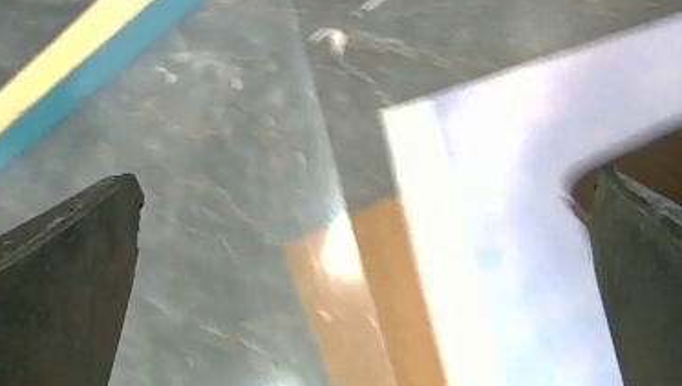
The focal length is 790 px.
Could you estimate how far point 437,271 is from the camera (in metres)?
0.226

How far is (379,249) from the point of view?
237 millimetres

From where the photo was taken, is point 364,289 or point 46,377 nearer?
point 46,377

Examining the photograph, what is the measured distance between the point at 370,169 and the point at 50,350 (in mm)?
140

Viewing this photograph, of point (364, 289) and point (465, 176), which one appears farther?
point (364, 289)

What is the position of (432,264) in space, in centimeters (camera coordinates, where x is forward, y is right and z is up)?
(22.6, 2.6, -2.0)

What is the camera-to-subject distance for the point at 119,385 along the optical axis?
12.24 inches

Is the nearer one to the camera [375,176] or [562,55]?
[562,55]

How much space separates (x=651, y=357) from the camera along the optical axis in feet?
0.389

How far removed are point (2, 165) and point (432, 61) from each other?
206mm

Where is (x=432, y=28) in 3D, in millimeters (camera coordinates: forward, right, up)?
(226, 27, 48)

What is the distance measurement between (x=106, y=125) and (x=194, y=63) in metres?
0.051

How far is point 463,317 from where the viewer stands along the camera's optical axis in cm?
22.3

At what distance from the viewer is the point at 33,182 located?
33.2cm

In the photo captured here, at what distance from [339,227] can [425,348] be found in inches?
1.75

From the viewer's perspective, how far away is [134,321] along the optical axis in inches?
11.97

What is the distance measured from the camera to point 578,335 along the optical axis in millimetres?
205

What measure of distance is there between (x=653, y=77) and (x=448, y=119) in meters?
0.056

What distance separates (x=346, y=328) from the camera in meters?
0.247

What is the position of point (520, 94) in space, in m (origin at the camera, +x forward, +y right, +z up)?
(0.206, 0.048, 0.026)

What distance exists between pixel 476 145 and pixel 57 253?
0.424 feet

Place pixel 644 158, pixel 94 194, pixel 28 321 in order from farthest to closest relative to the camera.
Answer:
pixel 644 158, pixel 94 194, pixel 28 321

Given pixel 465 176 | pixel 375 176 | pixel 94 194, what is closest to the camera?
pixel 94 194
